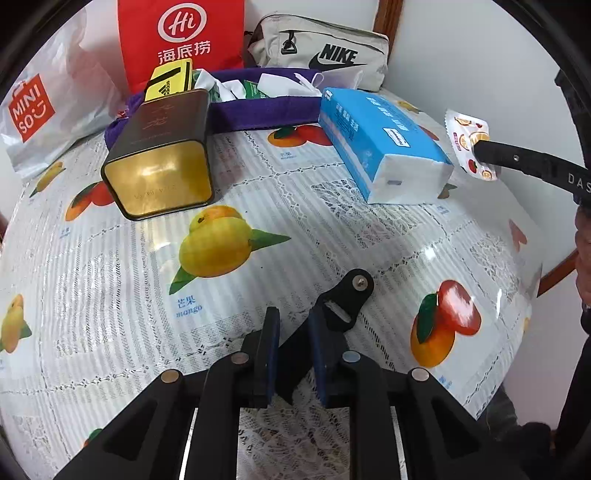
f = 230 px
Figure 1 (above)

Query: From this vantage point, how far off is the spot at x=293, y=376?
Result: 111 mm
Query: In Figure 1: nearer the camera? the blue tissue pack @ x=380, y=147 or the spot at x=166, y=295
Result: The spot at x=166, y=295
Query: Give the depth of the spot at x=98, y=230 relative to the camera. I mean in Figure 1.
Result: 145 mm
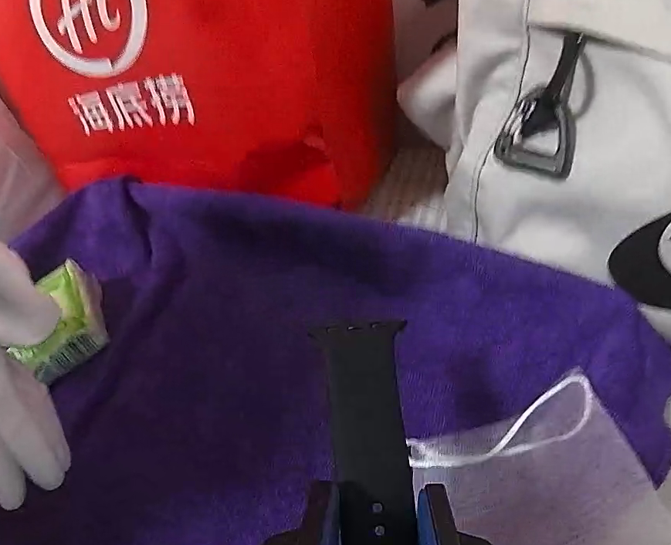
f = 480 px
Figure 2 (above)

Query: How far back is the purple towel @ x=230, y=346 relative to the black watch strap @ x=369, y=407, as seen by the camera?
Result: 91 mm
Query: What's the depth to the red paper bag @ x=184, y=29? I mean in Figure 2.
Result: 189 mm
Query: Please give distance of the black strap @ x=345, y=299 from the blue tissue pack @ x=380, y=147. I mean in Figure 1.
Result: 114 mm
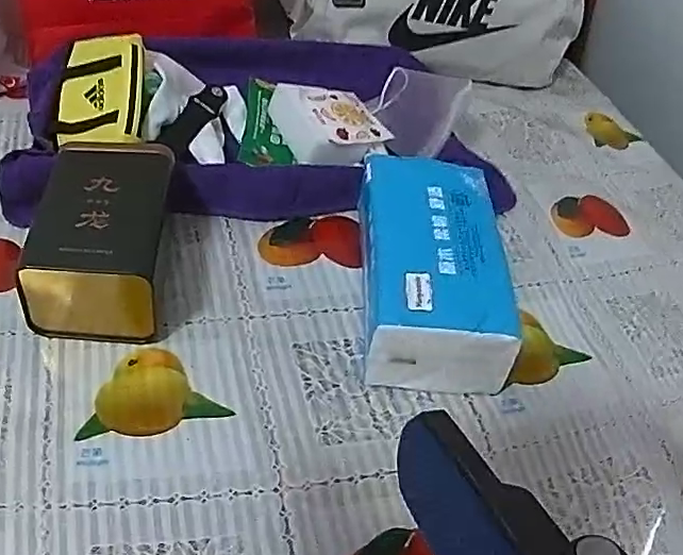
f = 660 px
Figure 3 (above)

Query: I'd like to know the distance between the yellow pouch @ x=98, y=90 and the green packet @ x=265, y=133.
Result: 138 mm
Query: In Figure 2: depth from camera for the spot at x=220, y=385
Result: 206 mm
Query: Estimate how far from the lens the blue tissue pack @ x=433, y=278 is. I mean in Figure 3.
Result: 374 mm
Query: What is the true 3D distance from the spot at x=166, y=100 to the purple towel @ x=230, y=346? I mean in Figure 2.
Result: 130 mm
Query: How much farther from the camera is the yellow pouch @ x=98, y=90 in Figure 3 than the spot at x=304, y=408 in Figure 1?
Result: 364 mm
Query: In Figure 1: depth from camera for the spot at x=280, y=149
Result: 218 mm
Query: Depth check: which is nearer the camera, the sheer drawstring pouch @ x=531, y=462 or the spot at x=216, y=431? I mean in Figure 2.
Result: The sheer drawstring pouch @ x=531, y=462
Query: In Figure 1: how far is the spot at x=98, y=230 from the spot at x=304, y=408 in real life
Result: 209 mm
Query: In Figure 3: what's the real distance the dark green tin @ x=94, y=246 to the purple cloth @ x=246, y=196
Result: 139 mm
